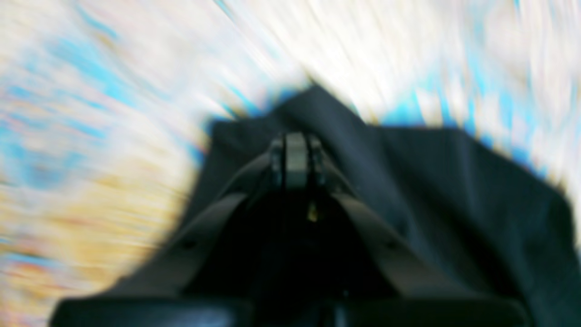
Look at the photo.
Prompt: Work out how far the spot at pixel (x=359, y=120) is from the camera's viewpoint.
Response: ~15.4 cm.

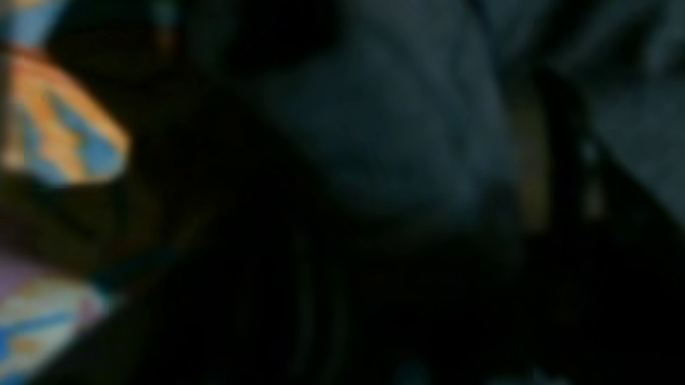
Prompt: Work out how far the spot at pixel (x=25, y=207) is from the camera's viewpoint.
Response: ~10.8 cm.

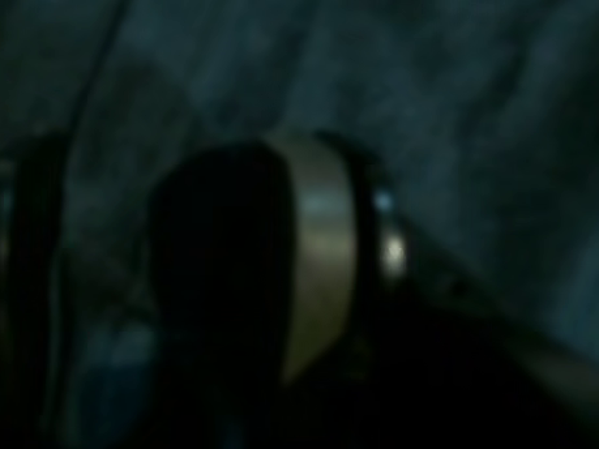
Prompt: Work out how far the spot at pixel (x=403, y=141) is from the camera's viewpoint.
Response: ~12.6 cm.

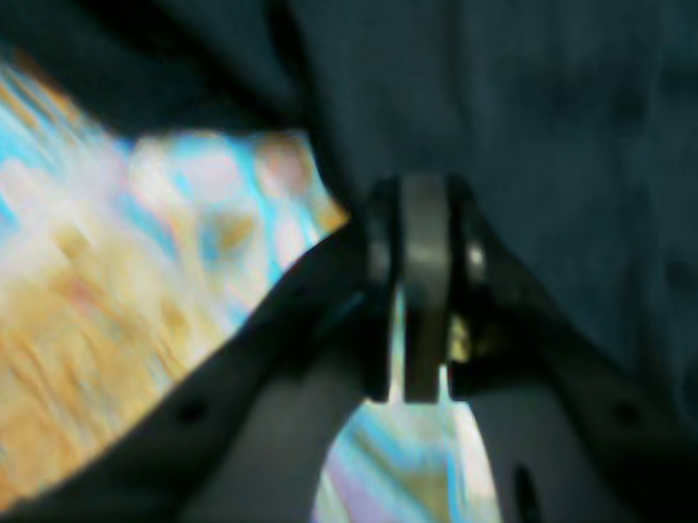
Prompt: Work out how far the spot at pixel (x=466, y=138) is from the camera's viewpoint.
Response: ~15.5 cm.

